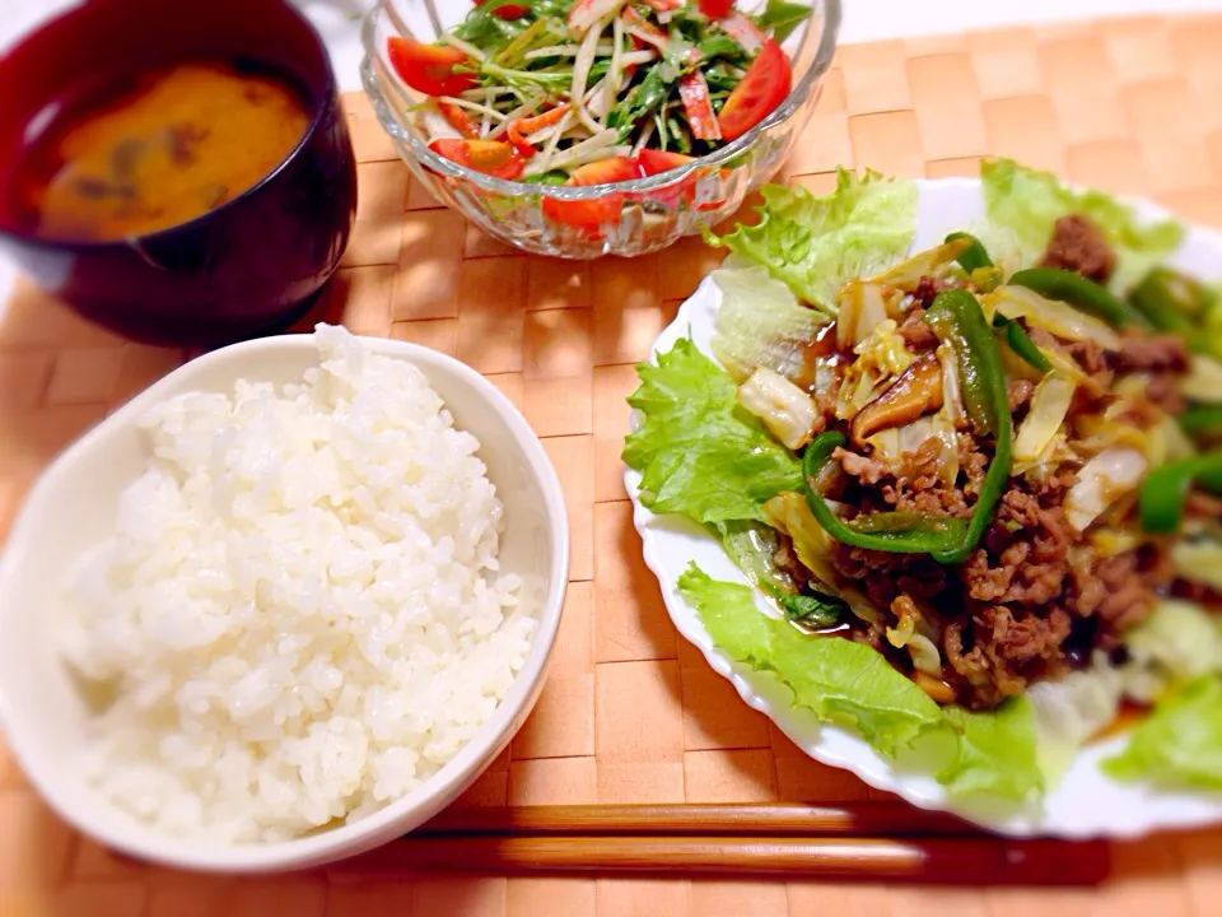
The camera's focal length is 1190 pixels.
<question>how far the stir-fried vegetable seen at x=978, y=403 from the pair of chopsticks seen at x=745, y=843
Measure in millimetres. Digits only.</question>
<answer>104</answer>
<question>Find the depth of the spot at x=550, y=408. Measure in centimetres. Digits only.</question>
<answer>32.1</answer>
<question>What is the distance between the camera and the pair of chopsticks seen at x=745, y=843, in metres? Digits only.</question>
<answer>0.247</answer>
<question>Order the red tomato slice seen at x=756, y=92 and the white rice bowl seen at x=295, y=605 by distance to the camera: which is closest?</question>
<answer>white rice bowl</answer>
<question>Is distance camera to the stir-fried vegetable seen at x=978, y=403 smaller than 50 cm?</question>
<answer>yep</answer>
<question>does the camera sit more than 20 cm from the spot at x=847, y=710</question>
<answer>yep</answer>
